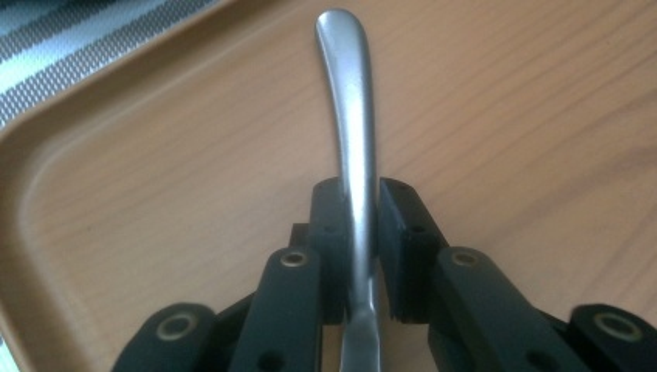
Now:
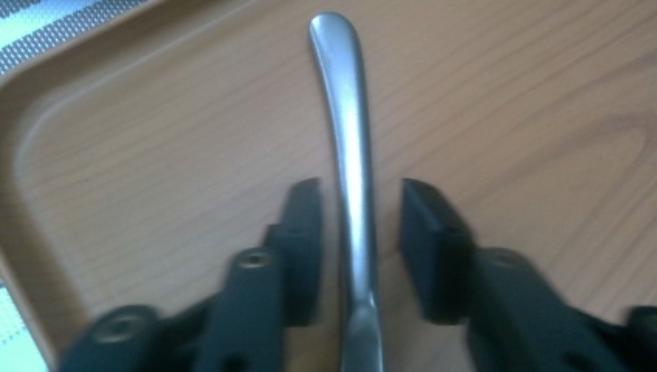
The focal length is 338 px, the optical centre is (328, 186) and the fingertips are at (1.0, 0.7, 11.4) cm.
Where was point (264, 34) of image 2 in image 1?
[273, 65]
